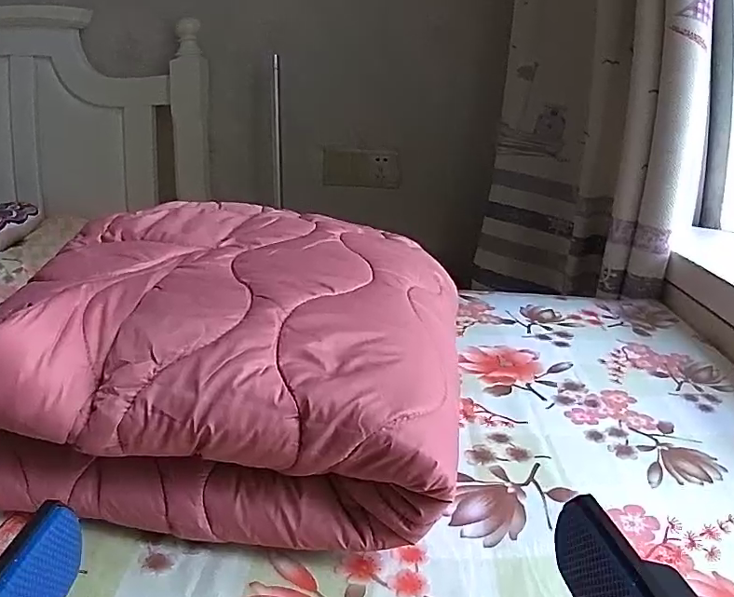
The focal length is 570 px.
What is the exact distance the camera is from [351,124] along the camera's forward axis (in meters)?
1.27

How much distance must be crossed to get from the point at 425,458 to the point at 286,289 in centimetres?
11.4

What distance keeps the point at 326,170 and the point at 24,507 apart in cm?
113.7

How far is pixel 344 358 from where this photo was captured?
9.78 inches

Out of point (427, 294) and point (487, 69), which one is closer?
point (427, 294)

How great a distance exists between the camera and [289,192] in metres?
1.32

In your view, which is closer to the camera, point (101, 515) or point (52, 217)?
point (101, 515)

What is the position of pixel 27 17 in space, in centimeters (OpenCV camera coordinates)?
(-81.7, -72.3, 111.9)

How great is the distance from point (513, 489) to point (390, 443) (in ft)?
0.42

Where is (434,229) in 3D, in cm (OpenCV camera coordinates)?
(16.0, -16.3, 134.3)

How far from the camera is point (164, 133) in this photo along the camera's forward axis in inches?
49.15

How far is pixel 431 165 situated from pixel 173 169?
23.54 inches

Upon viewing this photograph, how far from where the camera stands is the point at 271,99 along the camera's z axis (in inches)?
46.64

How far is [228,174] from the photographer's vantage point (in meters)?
1.30

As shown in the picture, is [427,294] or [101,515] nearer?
[101,515]

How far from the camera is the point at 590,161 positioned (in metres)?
0.79

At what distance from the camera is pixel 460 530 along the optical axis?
27.7 centimetres
